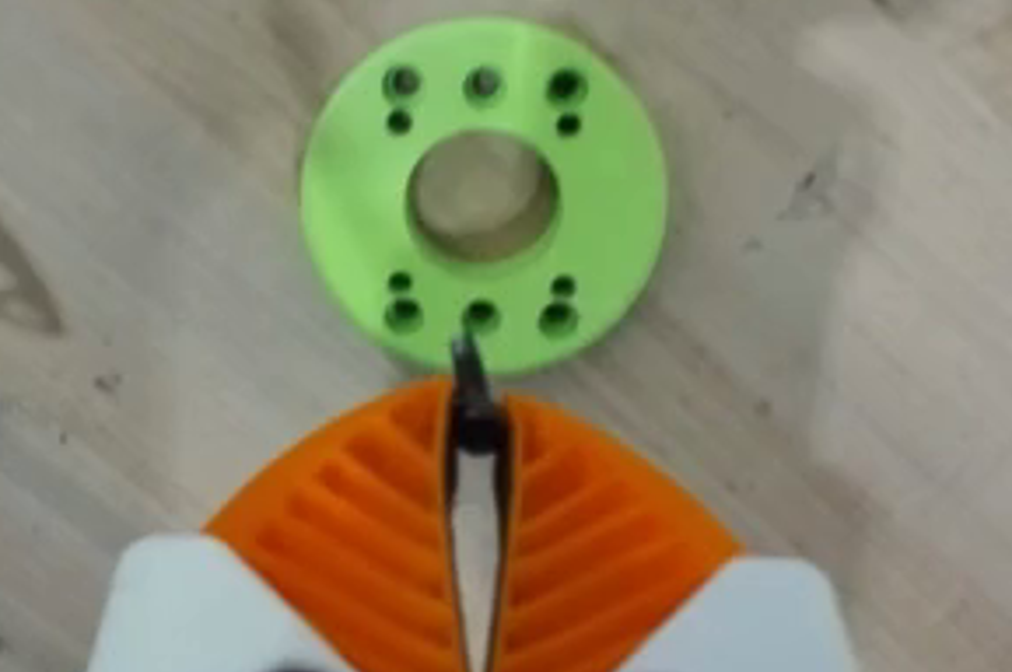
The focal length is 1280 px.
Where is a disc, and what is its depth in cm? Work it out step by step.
Position in the image: (481, 194)
Endpoints: (302, 196), (667, 196)
Size in the image = 667 − 302 = 365 px
Real size ≈ 8.8 cm
Distance = focal length × real size ÷ size in the image = 1280 × 8.8 ÷ 365 = 30.9 cm
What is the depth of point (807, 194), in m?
0.322
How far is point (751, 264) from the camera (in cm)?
32.9
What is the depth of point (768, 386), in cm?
34.0
